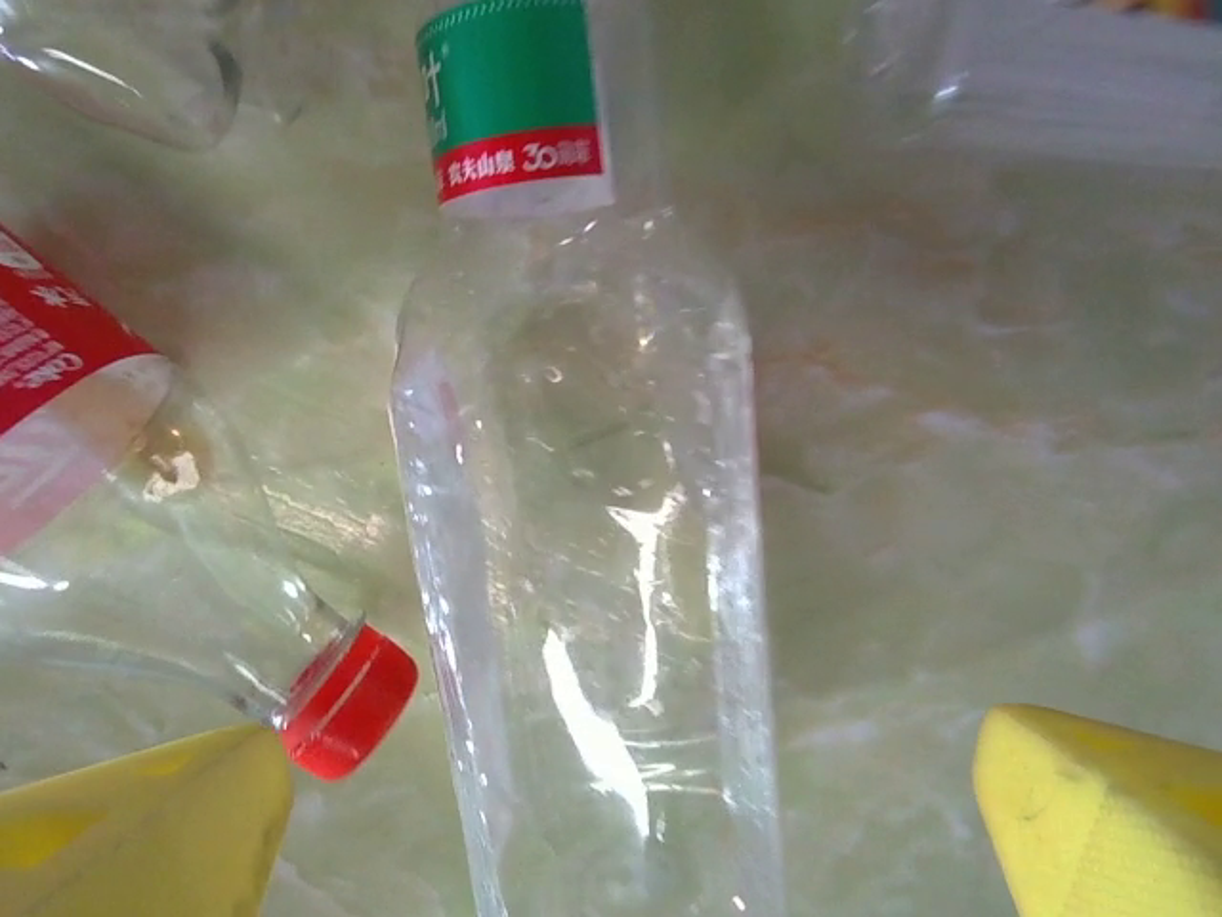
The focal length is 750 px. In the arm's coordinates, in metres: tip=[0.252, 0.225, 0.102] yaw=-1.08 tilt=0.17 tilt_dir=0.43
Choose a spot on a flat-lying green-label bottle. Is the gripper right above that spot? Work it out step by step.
Flat-lying green-label bottle: pixel (583, 554)
Spot straight below the gripper: (622, 517)
Offset right in the picture ≈ -0.010 m
Offset up in the picture ≈ -0.010 m
Picture right, in the arm's axes = (cos(yaw), sin(yaw)) = (cos(-1.08), sin(-1.08)) = (0.471, -0.882)
Picture up, in the arm's axes = (-sin(yaw), cos(yaw)) = (0.882, 0.471)
Move = offset right · picture right + offset up · picture up = -0.010 · (0.471, -0.882) + (-0.010) · (0.882, 0.471) = (-0.014, 0.004) m
Goal = tip + move = (0.252, 0.225) + (-0.014, 0.004) = (0.238, 0.229) m
Distance to move = √((-0.014)² + 0.004²) = 0.015 m
Lined up (within 0.02 m)? 0.015 < 0.02, so yes
